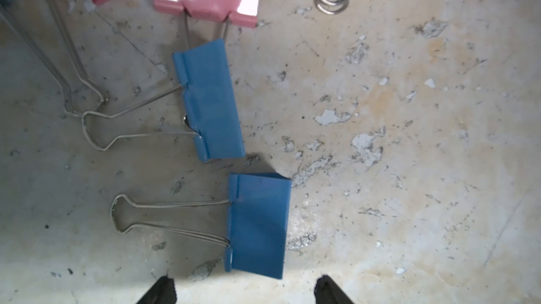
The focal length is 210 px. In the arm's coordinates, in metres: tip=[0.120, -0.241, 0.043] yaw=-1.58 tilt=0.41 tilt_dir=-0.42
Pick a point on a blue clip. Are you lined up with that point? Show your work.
Blue clip: at (257, 225)
Going straight down, the gripper lands at: (243, 262)
Offset right in the picture ≈ 0.007 m
Offset up in the picture ≈ 0.020 m
Picture right, in the arm's axes = (cos(yaw), sin(yaw)) = (cos(-1.58), sin(-1.58)) = (-0.009, -1.000)
Picture up, in the arm's axes = (-sin(yaw), cos(yaw)) = (1.000, -0.009)
Move = offset right × picture right + offset up × picture up = 0.007 × (-0.009, -1.000) + 0.020 × (1.000, -0.009) = (0.020, -0.007) m
New position = tip + move = (0.120, -0.241) + (0.020, -0.007) = (0.140, -0.248) m
Length of the move = √(0.020² + (-0.007)²) = 0.021 m
Lined up (within 0.02 m)? 0.021 ≥ 0.02, so no
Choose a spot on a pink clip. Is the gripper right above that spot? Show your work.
Pink clip: at (208, 1)
Going straight down, the gripper lands at: (243, 262)
Offset right in the picture ≈ -0.016 m
Offset up in the picture ≈ 0.125 m
Picture right, in the arm's axes = (cos(yaw), sin(yaw)) = (cos(-1.58), sin(-1.58)) = (-0.009, -1.000)
Picture up, in the arm's axes = (-sin(yaw), cos(yaw)) = (1.000, -0.009)
Move = offset right × picture right + offset up × picture up = -0.016 × (-0.009, -1.000) + 0.125 × (1.000, -0.009) = (0.125, 0.015) m
New position = tip + move = (0.120, -0.241) + (0.125, 0.015) = (0.245, -0.226) m
Length of the move = √(0.125² + 0.015²) = 0.126 m
Lined up (within 0.02 m)? 0.126 ≥ 0.02, so no
